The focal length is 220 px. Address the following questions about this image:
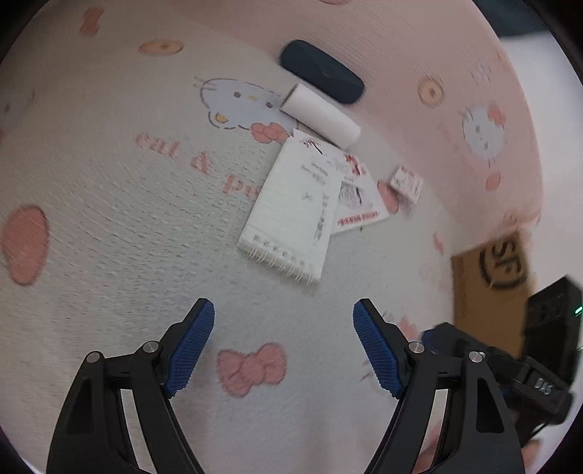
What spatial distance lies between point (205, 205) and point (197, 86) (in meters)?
0.15

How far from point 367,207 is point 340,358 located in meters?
0.19

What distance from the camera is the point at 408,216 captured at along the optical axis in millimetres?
339

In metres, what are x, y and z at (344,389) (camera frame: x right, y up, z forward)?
(0.054, -0.138, 0.174)

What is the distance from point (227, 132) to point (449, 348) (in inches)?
9.91

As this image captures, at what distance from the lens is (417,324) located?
0.27m

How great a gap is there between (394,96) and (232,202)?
385 millimetres

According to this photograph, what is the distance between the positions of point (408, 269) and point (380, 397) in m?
0.18

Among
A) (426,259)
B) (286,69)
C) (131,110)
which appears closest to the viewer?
(131,110)

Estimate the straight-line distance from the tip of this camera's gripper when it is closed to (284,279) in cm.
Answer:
4.8

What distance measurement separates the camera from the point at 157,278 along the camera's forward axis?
0.413ft

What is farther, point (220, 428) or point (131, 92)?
point (131, 92)

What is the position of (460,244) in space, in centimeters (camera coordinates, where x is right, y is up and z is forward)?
(49.5, -0.3, 49.7)

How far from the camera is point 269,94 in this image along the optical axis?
0.798 ft

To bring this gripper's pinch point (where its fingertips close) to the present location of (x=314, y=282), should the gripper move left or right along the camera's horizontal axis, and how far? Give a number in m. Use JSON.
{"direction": "right", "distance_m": 0.024}

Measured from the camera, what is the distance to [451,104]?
30.5cm

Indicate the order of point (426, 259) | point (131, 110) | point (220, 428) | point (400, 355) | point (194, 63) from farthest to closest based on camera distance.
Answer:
point (426, 259)
point (194, 63)
point (131, 110)
point (220, 428)
point (400, 355)

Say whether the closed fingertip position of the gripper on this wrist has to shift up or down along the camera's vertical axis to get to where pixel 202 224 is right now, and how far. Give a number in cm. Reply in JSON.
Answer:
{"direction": "up", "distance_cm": 4.8}

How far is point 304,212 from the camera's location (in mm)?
196

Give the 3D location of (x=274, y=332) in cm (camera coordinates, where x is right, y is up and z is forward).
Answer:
(-0.9, -6.7, 15.9)

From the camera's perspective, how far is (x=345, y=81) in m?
0.29

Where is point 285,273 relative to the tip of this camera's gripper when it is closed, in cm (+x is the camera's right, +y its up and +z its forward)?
(-0.1, 1.0, 4.9)

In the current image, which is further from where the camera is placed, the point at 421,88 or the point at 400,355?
the point at 421,88

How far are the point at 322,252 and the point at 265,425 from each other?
0.503 feet

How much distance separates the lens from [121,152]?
13.0 cm

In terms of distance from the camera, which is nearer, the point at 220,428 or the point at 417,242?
the point at 220,428

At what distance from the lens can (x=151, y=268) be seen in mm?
125
